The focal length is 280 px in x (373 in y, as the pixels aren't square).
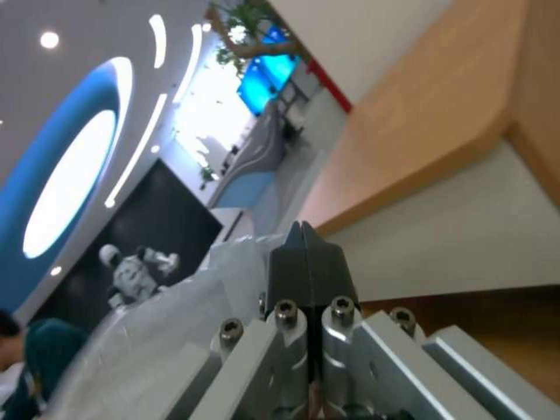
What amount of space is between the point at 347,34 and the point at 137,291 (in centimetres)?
253.2

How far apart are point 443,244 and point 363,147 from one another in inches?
7.05

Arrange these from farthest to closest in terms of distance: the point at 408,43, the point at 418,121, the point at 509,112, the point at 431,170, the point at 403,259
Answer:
the point at 408,43 → the point at 403,259 → the point at 418,121 → the point at 431,170 → the point at 509,112

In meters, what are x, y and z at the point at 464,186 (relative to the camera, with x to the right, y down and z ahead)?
(0.180, -0.018, 0.275)

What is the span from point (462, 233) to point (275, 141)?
5.636 m

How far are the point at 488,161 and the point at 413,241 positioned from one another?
0.452ft

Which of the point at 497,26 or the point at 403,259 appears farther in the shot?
the point at 403,259

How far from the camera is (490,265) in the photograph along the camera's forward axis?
32.4cm

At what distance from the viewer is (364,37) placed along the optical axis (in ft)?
2.014

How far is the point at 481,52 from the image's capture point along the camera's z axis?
0.291 meters

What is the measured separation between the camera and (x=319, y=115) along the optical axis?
43.58 inches

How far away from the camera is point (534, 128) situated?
0.219m

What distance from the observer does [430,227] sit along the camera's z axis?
336mm

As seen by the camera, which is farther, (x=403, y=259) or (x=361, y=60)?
(x=361, y=60)

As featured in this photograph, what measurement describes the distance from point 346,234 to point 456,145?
8.59 inches

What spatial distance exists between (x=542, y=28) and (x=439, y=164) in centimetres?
13.9

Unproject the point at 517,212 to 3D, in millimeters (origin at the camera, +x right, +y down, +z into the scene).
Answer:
(222, 1, 263)

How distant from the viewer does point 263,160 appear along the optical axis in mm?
5751

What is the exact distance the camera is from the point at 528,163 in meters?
0.229

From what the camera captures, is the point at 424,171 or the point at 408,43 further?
the point at 408,43

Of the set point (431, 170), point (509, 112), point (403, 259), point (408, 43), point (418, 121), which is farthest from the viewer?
point (408, 43)

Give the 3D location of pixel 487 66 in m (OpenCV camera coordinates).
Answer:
(0.195, -0.102, 0.265)

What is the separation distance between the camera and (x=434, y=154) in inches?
10.46
